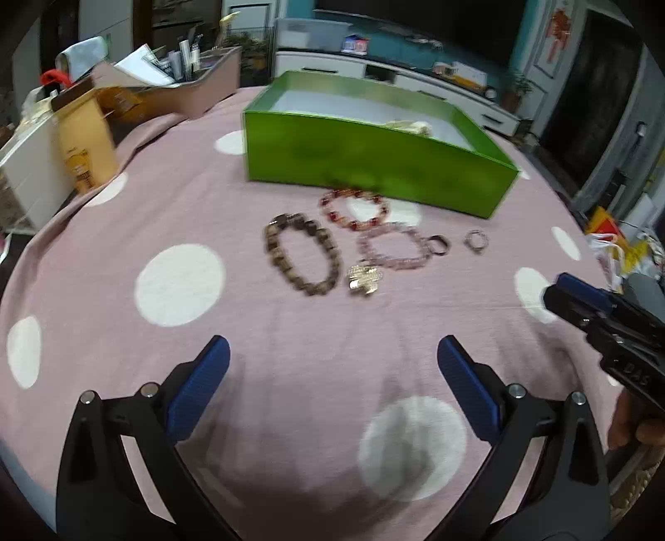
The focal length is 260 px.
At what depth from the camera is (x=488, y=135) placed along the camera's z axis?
25.2 centimetres

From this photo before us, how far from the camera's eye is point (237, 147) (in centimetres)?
27.2

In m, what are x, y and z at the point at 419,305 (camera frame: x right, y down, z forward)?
(0.063, 0.030, 0.177)

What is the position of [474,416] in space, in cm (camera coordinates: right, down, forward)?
(5.0, 5.4, 6.8)

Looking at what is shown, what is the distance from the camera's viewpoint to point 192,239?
7.15 inches

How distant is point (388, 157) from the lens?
0.684 feet

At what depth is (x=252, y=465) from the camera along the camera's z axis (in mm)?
100

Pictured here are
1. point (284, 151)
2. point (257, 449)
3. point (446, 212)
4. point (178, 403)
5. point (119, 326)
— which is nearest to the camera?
point (178, 403)

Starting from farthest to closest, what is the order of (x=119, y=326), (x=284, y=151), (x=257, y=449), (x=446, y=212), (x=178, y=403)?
(x=446, y=212) > (x=284, y=151) > (x=119, y=326) > (x=257, y=449) > (x=178, y=403)

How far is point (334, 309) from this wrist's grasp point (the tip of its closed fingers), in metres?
0.036

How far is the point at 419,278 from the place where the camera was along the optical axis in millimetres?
192

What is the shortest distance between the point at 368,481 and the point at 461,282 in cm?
16.7

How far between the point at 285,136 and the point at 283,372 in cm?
18.0

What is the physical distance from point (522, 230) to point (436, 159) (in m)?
0.174

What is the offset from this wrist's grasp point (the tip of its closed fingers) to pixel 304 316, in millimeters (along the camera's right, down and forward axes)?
(-18, -2, 30)

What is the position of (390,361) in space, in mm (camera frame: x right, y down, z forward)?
(36, 61, 149)

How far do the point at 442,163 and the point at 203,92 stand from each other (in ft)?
1.214

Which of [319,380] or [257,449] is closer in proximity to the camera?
[257,449]

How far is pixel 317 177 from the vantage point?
23.0 centimetres

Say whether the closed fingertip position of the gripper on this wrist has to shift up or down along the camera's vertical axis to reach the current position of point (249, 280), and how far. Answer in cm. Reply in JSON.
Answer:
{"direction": "up", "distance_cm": 2.4}

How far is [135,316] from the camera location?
0.444 ft

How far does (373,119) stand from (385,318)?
0.330m

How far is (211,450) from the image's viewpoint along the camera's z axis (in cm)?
10.0

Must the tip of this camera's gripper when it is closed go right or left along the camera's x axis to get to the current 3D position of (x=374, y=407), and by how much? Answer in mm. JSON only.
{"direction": "right", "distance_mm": 24}

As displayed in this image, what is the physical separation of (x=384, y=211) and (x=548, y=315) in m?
0.206

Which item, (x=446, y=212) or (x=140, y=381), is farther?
(x=446, y=212)

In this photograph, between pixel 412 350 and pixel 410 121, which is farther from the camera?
pixel 410 121
